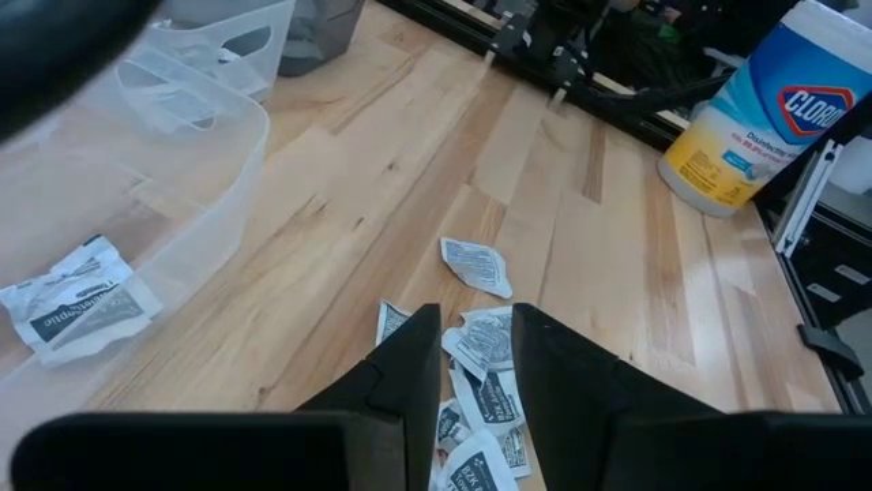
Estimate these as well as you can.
(1) Planning a pinch grasp on the white packet at x=477, y=263: how wide is it?
1. 3.0 cm
2. 4.9 cm
Solution: 2. 4.9 cm
